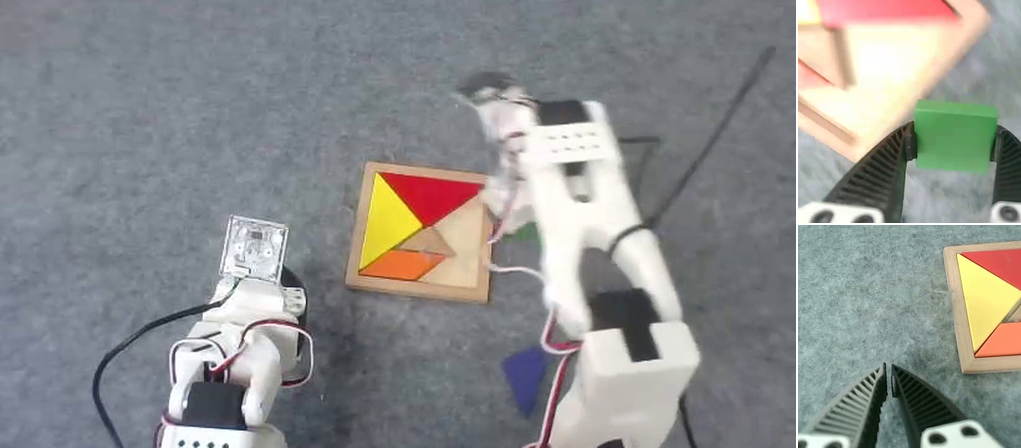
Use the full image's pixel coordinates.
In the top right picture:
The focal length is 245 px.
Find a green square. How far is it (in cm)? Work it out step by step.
Location: (955, 125)
Edges: (916, 133), (994, 140)
Apparent size = √((994 − 916)² + (140 − 133)²) = 78 px
Actual size ≈ 3.8 cm
Distance from the camera = focal length × actual size / apparent size = 245 × 3.8 / 78 = 11.9 cm
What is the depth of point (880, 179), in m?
0.089
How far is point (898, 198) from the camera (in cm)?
8.9
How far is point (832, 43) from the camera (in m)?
0.131
